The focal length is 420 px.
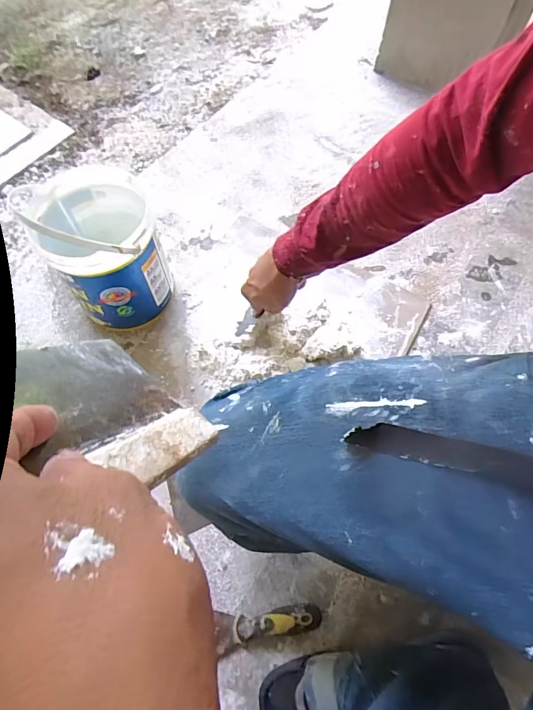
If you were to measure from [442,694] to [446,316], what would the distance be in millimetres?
560

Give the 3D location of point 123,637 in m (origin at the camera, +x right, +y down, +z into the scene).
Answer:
(-0.030, 0.059, 0.087)

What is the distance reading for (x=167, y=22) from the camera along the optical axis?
1509 millimetres

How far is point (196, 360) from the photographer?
701mm

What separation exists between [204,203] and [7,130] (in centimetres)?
90.8

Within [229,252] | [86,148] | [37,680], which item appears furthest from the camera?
[86,148]

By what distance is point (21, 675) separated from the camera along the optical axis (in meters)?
0.082

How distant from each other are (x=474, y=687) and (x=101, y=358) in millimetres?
474

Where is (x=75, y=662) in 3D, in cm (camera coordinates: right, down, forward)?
(-3.8, 6.0, 8.2)

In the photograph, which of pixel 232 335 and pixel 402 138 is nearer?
pixel 402 138

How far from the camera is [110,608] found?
0.091 metres

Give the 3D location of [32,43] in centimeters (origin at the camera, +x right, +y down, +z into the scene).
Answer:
(-78.0, -104.1, 140.6)

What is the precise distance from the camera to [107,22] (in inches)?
58.32

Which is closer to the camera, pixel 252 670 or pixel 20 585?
pixel 20 585

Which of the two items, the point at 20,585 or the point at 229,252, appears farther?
the point at 229,252

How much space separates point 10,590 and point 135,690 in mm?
35

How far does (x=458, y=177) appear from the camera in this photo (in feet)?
1.173

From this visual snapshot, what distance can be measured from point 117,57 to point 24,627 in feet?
5.768

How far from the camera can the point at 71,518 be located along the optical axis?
0.353 ft

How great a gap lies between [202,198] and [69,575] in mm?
866

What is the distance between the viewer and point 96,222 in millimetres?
689

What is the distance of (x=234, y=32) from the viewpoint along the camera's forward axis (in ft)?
4.892

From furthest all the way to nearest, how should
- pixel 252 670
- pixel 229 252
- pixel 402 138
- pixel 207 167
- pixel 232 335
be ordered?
1. pixel 207 167
2. pixel 229 252
3. pixel 232 335
4. pixel 252 670
5. pixel 402 138
